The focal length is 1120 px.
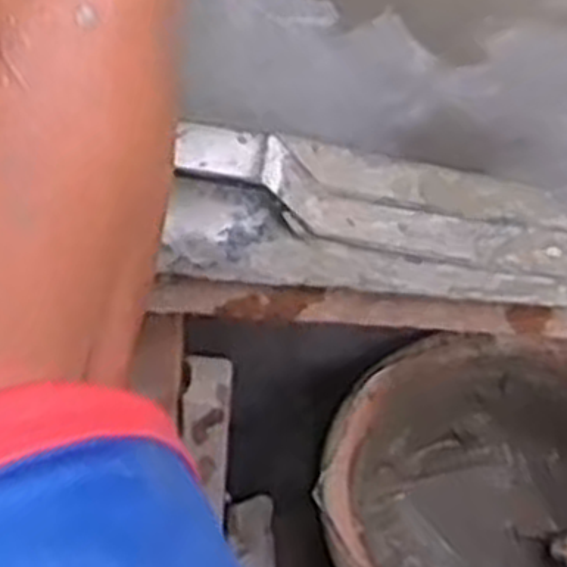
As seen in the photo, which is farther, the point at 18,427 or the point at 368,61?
the point at 368,61

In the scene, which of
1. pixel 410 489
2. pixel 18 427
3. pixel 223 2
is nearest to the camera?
pixel 18 427

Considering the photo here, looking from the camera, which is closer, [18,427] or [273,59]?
[18,427]

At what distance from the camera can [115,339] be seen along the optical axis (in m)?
0.31

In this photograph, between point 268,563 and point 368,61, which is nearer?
point 368,61

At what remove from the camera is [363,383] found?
85.1 cm

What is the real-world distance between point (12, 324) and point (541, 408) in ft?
2.31

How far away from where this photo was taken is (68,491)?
261 millimetres

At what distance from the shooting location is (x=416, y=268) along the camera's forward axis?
23.00 inches

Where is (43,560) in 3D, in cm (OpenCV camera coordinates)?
(-5.2, 6.0, 24.7)

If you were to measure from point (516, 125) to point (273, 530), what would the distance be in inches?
19.18

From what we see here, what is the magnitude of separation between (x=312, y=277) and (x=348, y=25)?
0.13 meters

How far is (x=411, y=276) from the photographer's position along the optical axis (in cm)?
58.3

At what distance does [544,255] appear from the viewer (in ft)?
1.96

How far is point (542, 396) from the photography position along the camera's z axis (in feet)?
3.01

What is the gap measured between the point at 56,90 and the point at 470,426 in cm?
71.6

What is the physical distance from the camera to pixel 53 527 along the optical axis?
0.25 metres

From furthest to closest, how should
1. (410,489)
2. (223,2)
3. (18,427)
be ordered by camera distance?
(410,489) > (223,2) > (18,427)

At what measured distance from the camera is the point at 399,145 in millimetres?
665

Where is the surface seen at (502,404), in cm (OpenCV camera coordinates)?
(17.1, 9.3, 92.8)

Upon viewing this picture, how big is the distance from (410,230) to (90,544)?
1.226ft

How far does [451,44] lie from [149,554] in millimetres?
387

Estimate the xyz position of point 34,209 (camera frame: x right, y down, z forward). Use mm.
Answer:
(-62, -18, 277)
